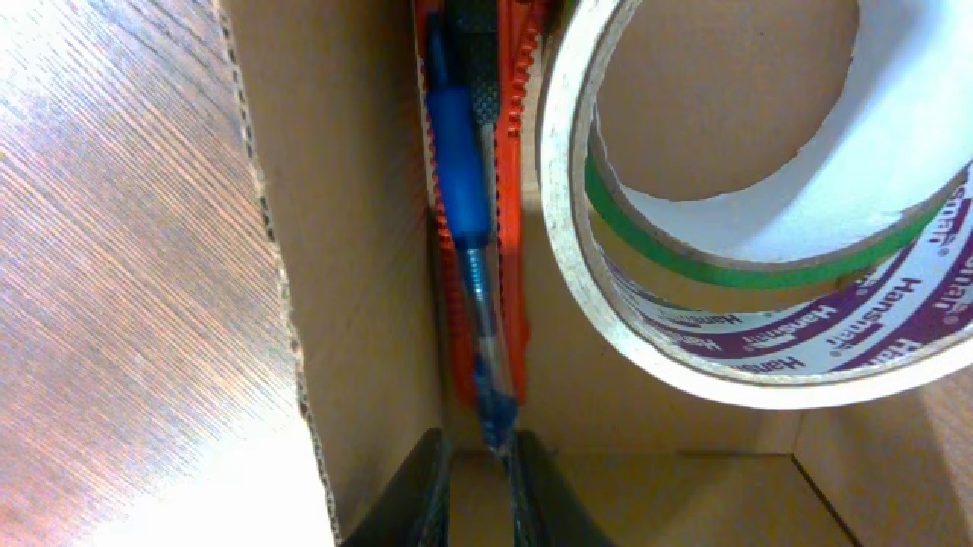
Would the tape roll @ column 859, row 344 be right of centre in a horizontally flipped copy of this image? Answer: no
If the arm picks up objects in order from the right of the image to the left, which does it grab first, the tape roll @ column 859, row 344 or the blue pen @ column 447, row 98? Answer: the tape roll
If y coordinates were measured upward from the bottom edge of the photo, which of the tape roll @ column 859, row 344 or the blue pen @ column 447, row 98 would have the smaller y? Answer: the tape roll
Trimming the image upward from its lower edge, which of the tape roll @ column 859, row 344 or the blue pen @ column 447, row 98 is the first to be trimmed off? Answer: the tape roll
